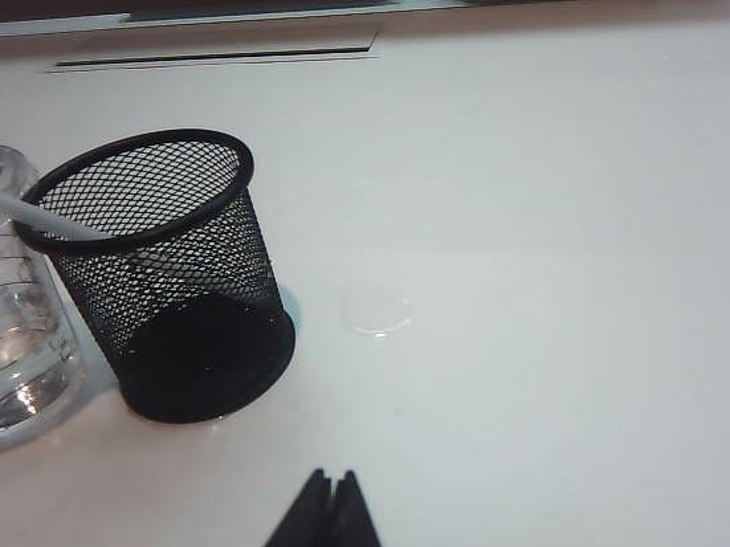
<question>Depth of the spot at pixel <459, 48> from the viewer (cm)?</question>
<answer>59.8 centimetres from the camera.</answer>
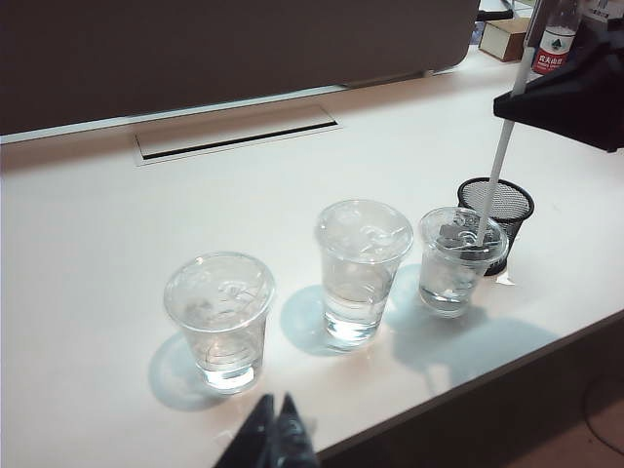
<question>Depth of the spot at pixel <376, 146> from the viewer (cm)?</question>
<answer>83.4 centimetres from the camera.</answer>
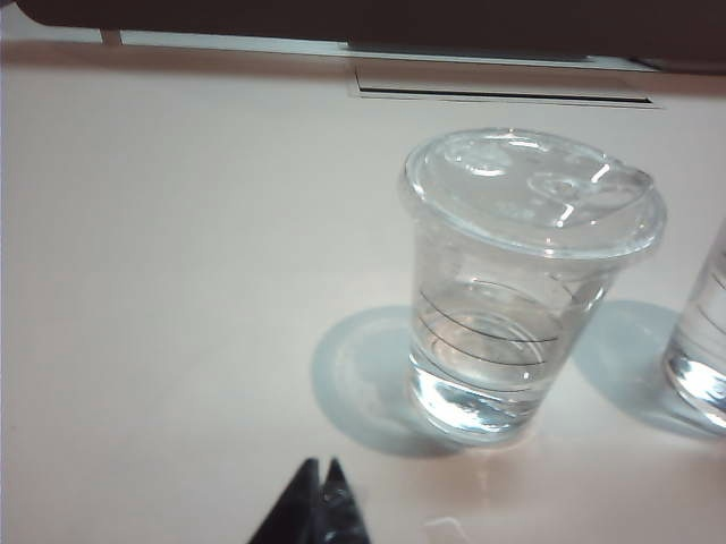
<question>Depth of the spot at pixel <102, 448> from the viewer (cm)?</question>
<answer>23.0 centimetres from the camera.</answer>
